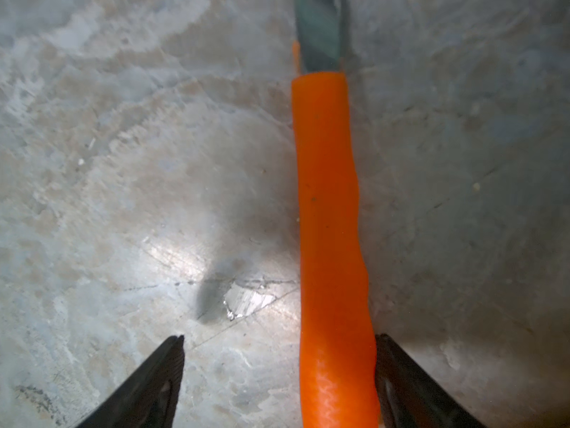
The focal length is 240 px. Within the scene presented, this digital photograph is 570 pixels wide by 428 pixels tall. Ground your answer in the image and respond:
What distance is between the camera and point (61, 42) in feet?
0.246

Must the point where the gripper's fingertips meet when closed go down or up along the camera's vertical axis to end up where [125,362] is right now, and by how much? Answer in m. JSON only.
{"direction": "down", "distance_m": 0.018}

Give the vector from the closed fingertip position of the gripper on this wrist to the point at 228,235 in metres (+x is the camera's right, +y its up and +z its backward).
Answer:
(-0.018, 0.042, 0.004)

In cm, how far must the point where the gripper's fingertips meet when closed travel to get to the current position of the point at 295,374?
2.5

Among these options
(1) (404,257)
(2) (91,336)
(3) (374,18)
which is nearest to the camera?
(3) (374,18)

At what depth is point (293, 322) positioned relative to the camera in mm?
102

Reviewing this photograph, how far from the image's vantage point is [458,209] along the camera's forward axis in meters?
0.085

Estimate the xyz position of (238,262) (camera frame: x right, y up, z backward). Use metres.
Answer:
(-0.019, -0.018, -0.095)

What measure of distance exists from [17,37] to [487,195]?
0.540 ft

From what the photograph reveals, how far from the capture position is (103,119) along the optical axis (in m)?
0.081

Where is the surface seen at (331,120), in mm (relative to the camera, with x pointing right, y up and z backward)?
(13, 25, -69)

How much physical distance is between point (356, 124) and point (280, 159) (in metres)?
0.026

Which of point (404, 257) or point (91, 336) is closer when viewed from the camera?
point (404, 257)

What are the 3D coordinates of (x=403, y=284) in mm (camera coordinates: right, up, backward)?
(45, -25, -94)

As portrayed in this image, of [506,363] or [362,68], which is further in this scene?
[506,363]

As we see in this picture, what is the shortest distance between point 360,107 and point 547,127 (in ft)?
0.185

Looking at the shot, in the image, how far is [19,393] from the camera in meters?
0.126

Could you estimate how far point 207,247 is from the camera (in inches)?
3.69

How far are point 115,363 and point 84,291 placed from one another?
0.039m

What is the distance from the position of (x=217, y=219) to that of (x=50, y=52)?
0.076 m

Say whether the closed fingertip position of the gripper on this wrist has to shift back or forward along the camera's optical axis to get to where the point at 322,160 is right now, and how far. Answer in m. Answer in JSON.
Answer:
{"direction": "back", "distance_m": 0.025}

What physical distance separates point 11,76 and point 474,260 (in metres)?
0.175

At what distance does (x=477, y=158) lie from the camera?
0.080 meters

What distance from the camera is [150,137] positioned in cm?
8.2

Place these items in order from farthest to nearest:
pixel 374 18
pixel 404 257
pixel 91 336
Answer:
pixel 91 336, pixel 404 257, pixel 374 18

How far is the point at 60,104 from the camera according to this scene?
0.081 m
